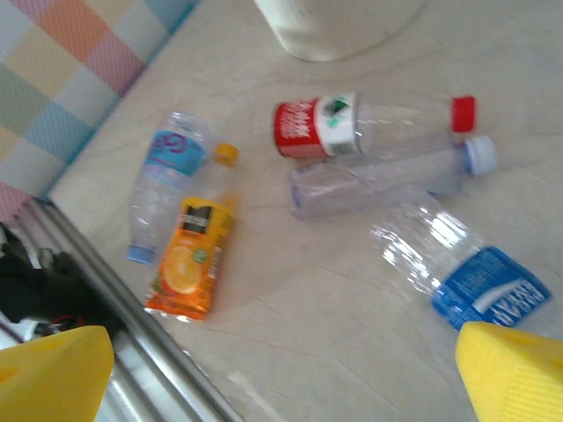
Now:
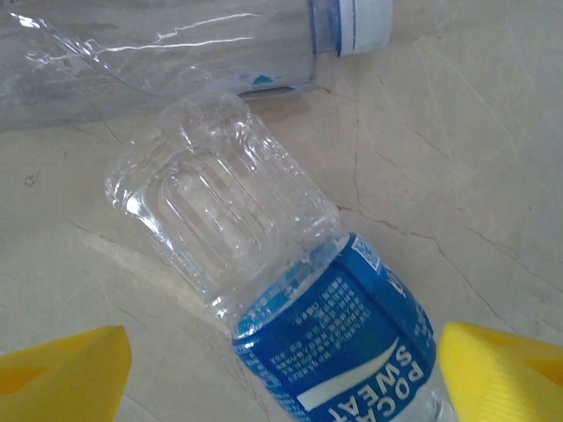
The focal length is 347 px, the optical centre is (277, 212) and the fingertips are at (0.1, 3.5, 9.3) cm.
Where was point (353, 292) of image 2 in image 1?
[496, 257]
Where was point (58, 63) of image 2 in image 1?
[351, 185]
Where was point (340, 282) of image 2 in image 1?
[490, 254]
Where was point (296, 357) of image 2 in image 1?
[471, 282]
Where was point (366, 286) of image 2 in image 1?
[502, 257]
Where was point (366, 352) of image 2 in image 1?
[506, 278]
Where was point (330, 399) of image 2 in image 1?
[491, 302]
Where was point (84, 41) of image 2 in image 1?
[362, 176]
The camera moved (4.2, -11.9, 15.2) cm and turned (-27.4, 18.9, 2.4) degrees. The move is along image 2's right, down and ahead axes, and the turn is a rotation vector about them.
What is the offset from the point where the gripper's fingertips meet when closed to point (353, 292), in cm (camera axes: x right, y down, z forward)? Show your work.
Match in image 1: (496, 257)
Lens distortion: small
With the camera's turn undone = (496, 257) rotated by (27.4, -18.9, -2.4) degrees = (364, 83)
Shift in y = 83 - 292 = -209 px
Pixels from centre = 83 - 212 = -129 px
Depth = (focal length * move down - pixels from centre * move ahead) / shift = (347 * (-11.9) - (-129) * 15.2) / (-209) = (-4129.3 - (-1960.8)) / (-209) = -2168.5 / (-209) = 10.4 cm
Right of the camera = (x - centre x) * depth / focal length = (353 - 277) * 10.4 / 347 = 2.3 cm
Down from the camera = (y - centre y) * depth / focal length = (292 - 212) * 10.4 / 347 = 2.4 cm
From the fingertips = (right, down, depth) - fingertips = (2.3, 2.4, 10.4) - (0.1, 3.5, 9.3) = (2.2, -1.1, 1.1) cm
Between the fingers? maybe
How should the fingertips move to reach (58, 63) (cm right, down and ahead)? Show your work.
Match in image 1: (351, 185)
Lens distortion: small
With the camera's turn undone = (351, 185) rotated by (27.4, -18.9, -2.4) degrees = (230, -4)
Shift in x = 230 - 58 = 172 px
Pixels from centre = 230 - 277 = -47 px
Depth = (focal length * move right - pixels from centre * move ahead) / shift = (347 * 4.2 - (-47) * 15.2) / 172 = (1457.4 - (-714.4)) / 172 = 2171.8 / 172 = 12.6 cm
Right of the camera ≈ -8.1 cm
Down from the camera ≈ -5.5 cm
From the fingertips = (right, down, depth) - fingertips = (-8.1, -5.5, 12.6) - (0.1, 3.5, 9.3) = (-8.2, -9.0, 3.3) cm
Between the fingers? no
